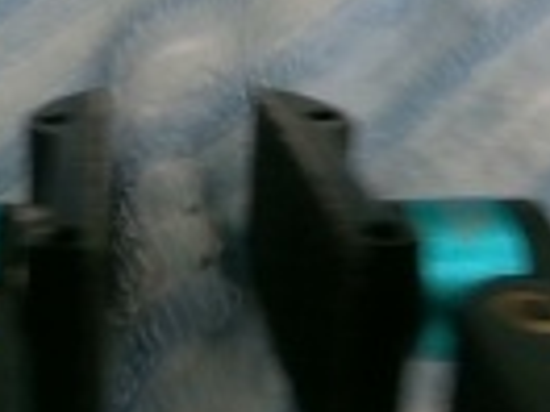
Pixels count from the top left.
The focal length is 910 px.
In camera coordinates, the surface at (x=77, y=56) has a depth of 10.4 cm.
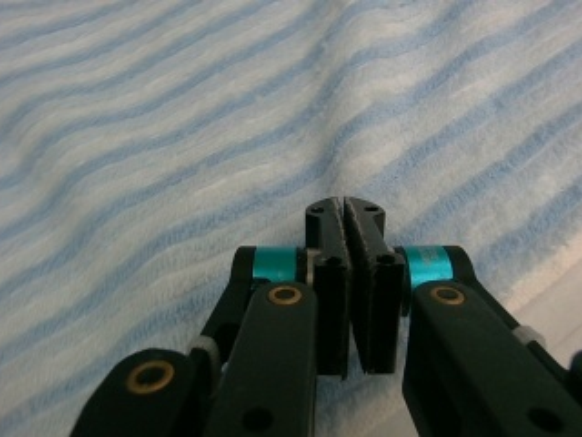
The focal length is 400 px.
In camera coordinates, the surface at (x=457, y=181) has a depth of 11.9 cm.
